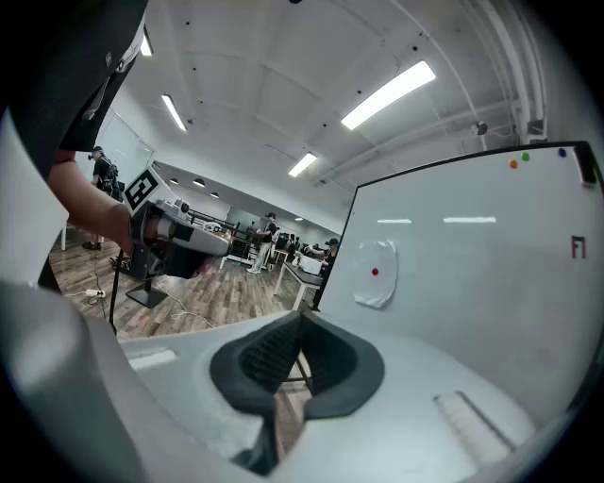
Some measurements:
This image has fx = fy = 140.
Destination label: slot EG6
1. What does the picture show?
A fisheye view from a gripper with dark jaws in front of a whiteboard, in a workshop-like room with several people in the background.
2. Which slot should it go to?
Slot EG6
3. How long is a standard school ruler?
About 30 cm
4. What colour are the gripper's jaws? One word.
Black
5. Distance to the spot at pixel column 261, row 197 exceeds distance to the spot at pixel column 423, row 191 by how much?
3.81 m
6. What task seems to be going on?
Handling something at a whiteboard
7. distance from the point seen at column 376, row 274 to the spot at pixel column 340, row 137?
3.21 m
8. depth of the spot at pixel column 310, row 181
4.67 m
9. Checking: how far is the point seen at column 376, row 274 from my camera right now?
0.59 m
